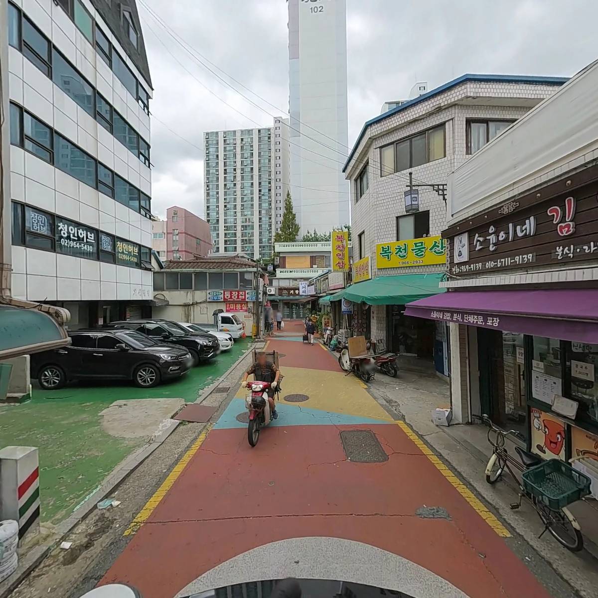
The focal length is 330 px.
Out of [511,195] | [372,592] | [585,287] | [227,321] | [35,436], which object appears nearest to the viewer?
[372,592]

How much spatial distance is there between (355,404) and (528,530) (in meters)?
4.53

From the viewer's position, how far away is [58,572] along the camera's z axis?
2.96 m

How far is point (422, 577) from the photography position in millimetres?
2805

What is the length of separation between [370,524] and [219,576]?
157 centimetres

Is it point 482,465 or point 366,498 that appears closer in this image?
point 366,498

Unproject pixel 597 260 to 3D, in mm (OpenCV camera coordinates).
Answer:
(3081, -393, 3453)

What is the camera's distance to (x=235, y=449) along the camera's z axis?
5.44m

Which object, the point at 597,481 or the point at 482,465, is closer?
the point at 597,481

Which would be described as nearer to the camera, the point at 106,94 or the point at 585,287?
the point at 585,287

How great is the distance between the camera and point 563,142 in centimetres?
390

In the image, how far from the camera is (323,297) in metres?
23.3

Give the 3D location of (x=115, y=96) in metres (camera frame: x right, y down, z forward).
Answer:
(-8.26, -9.09, 15.05)

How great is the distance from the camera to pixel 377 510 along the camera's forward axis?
3744 millimetres

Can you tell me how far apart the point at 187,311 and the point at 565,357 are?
73.7 feet

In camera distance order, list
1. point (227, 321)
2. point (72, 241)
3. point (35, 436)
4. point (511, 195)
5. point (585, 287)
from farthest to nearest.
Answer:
point (227, 321) → point (72, 241) → point (35, 436) → point (511, 195) → point (585, 287)

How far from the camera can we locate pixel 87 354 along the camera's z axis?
959 cm

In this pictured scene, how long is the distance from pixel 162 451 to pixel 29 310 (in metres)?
2.98

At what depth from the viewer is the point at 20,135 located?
31.9ft

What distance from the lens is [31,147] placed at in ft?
33.7

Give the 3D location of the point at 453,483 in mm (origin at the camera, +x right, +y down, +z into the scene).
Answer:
(2001, 2395, 4344)

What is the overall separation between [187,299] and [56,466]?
19.5 m

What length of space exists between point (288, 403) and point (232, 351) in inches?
389
